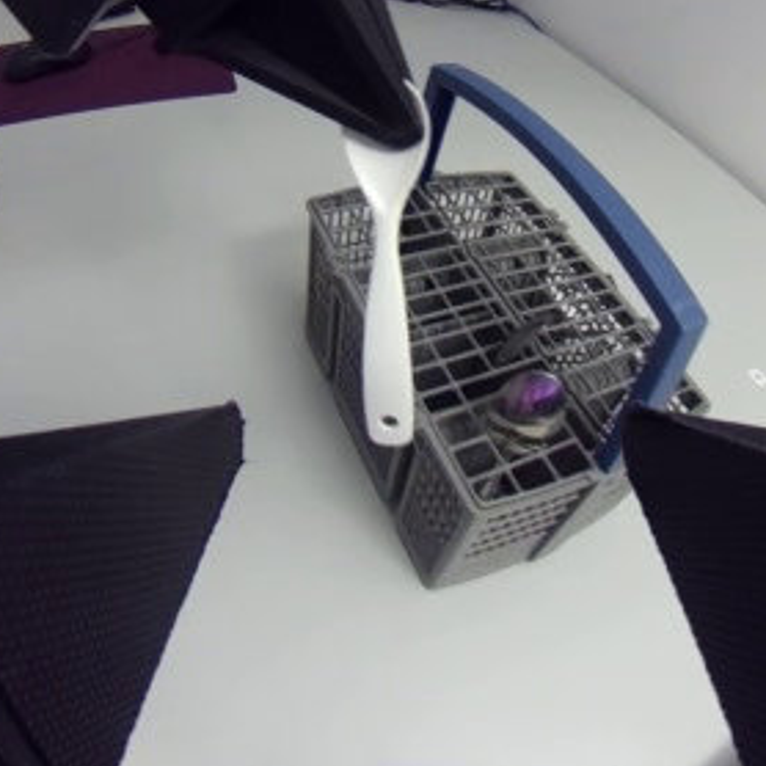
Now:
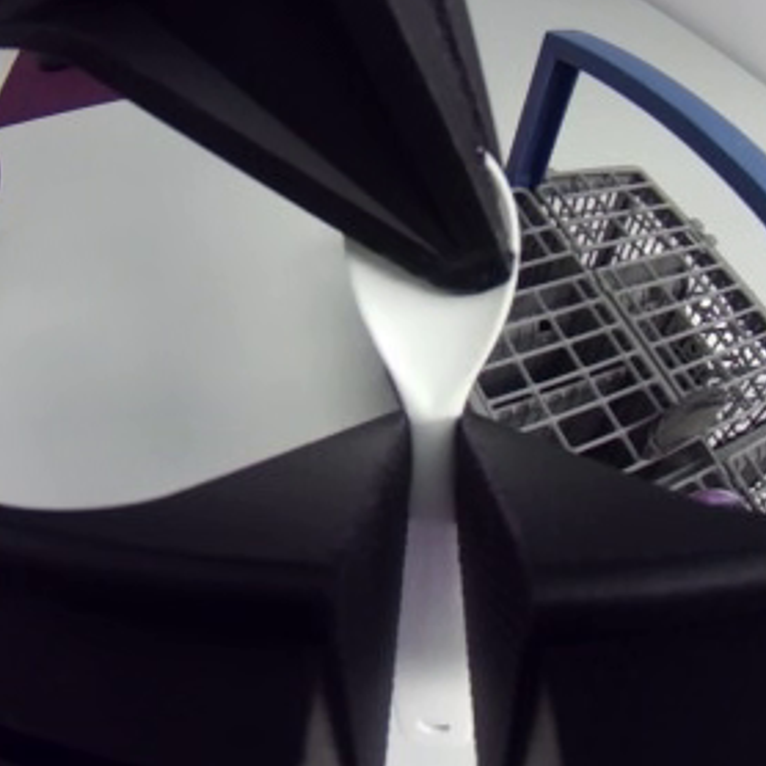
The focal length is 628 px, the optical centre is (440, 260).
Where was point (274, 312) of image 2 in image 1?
[215, 289]
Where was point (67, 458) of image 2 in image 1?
[43, 403]
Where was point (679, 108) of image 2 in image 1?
[515, 118]
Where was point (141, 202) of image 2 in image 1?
[102, 199]
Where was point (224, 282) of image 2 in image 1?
[174, 265]
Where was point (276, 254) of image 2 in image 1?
[217, 244]
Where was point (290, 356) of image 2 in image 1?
[229, 323]
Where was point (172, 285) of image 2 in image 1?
[130, 266]
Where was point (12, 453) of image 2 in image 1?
out of view
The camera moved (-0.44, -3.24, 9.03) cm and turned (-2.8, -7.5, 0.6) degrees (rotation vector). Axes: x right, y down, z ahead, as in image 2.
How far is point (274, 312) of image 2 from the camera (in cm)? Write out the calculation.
Match in image 1: (215, 289)
Lens distortion: too large to triangulate
Depth ≈ 39.0 cm
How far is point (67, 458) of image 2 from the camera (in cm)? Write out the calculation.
Match in image 1: (43, 403)
Lens distortion: too large to triangulate
Depth ≈ 29.9 cm
